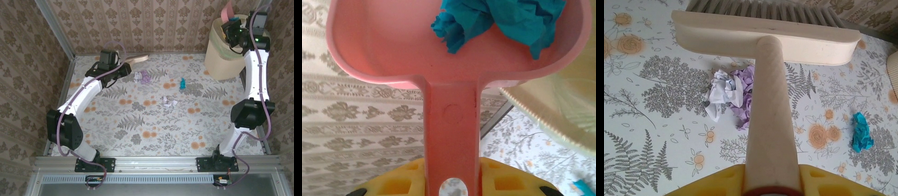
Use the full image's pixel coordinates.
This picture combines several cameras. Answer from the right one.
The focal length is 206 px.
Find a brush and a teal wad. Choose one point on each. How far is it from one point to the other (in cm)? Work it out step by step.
Brush: pixel (766, 31), depth ≈ 15.3 cm
Teal wad: pixel (861, 132), depth ≈ 40.1 cm
Gap across the image ≈ 21.8 cm
Depth gap = 40.1 - 15.3 = 24.8 cm
Total distance = sqrt(gap across the image^2 + depth gap^2) = sqrt(21.8^2 + 24.8^2) = 33.0 cm
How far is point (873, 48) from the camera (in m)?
0.544
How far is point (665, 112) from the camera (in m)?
0.277
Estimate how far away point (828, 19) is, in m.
0.187
